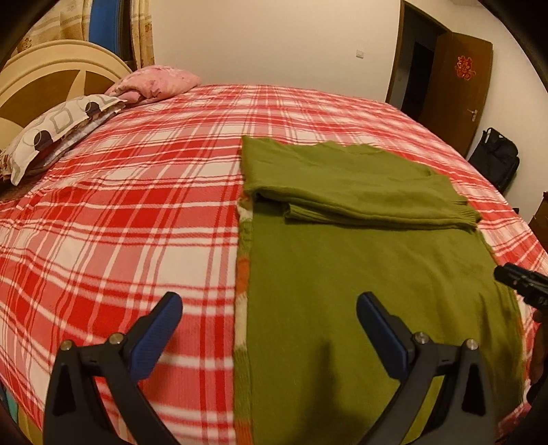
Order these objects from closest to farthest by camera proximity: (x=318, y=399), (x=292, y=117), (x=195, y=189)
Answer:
(x=318, y=399) → (x=195, y=189) → (x=292, y=117)

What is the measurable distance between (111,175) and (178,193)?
15.9 centimetres

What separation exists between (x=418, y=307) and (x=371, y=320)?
4.04 inches

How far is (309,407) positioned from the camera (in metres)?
0.098

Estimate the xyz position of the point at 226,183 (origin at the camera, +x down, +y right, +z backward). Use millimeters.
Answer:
(-64, -53, -257)

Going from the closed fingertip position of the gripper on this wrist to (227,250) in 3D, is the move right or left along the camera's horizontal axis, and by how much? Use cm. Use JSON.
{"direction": "left", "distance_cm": 3.6}

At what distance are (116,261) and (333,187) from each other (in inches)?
9.95

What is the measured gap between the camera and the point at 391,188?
24.7cm

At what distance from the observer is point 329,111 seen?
2.001 ft

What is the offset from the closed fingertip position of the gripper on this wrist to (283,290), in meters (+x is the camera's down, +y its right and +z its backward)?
(0.008, 0.012, -0.025)

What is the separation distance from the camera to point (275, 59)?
4.618ft

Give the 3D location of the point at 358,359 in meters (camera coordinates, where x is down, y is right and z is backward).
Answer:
(0.090, 0.065, -0.119)

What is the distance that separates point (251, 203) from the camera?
0.707 feet

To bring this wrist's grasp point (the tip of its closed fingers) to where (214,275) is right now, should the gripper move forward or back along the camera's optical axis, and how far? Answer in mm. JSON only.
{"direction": "forward", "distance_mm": 36}

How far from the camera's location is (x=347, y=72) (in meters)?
1.533

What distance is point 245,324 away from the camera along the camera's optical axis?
5.28 inches

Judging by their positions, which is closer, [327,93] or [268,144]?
[268,144]

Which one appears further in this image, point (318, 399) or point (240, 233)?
point (240, 233)

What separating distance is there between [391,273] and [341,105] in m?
0.827

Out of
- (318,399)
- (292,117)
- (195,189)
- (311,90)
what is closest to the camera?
(318,399)

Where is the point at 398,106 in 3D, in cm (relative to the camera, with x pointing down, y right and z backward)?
(-245.1, 250.8, -289.2)

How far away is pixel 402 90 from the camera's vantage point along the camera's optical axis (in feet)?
8.653

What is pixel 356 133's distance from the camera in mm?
455

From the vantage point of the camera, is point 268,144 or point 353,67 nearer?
point 268,144

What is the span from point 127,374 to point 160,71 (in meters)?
1.350

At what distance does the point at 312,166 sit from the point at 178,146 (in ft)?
0.810

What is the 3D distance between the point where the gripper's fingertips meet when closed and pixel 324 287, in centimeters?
5.5
